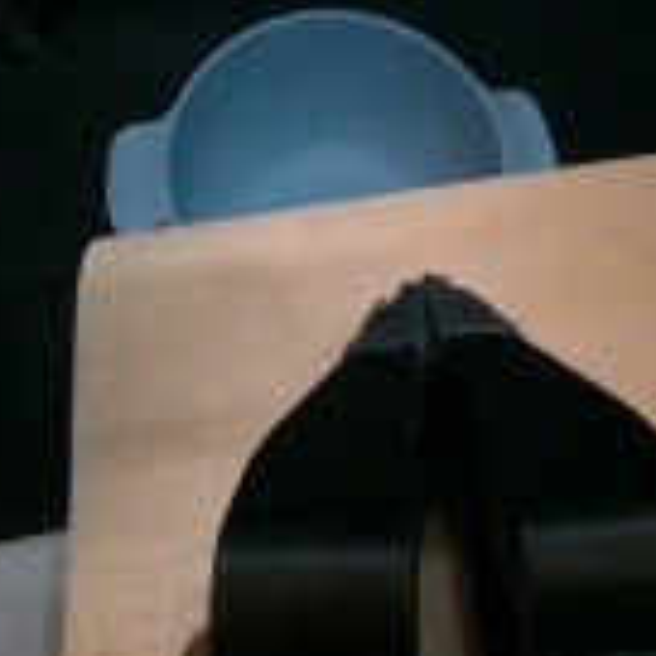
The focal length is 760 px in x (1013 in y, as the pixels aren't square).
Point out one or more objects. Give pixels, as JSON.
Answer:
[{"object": "blue-grey bowl", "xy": [311, 132]}]

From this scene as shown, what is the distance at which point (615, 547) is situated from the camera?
0.238 feet

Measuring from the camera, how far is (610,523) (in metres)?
0.074

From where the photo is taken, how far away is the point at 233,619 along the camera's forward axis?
0.074m

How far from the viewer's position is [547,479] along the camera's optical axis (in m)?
0.080

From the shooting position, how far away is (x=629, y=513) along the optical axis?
7.4 centimetres

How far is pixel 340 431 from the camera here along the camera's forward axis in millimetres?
91

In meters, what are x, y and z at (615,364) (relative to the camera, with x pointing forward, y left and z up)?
(0.155, -0.060, -0.006)

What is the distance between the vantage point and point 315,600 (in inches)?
2.91

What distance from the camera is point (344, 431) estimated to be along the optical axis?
0.091 meters

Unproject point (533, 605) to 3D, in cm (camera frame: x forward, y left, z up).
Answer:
(7.4, -2.0, -2.0)

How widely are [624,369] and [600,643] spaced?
0.300 feet
